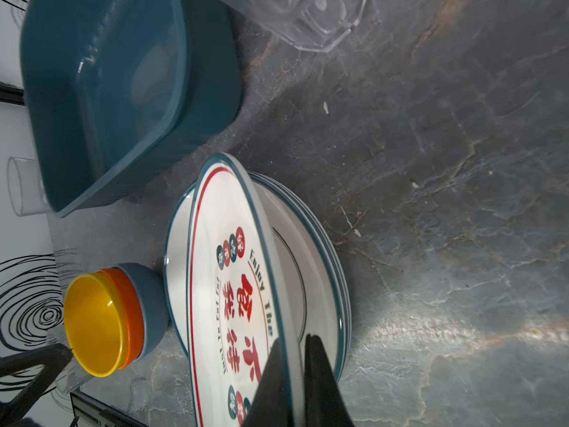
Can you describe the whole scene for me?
A gripper is at a white plate with red lettering, tilted above more plates on a grey, marble-like surface. A dark teal plastic bin sits at the upper left, with a nested set of yellow, orange and blue cups or bowls below it. Clear containers are also partly visible near the bin and at the top edge.
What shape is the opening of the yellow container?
The opening of the yellow container is round.
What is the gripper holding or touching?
A white plate with red lettering
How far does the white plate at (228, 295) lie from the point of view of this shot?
About 18.5 cm
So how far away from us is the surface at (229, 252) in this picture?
About 17.7 cm
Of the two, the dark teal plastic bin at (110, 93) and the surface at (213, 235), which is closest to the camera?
The surface at (213, 235)
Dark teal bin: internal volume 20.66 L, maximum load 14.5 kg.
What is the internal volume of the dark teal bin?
20.66 L
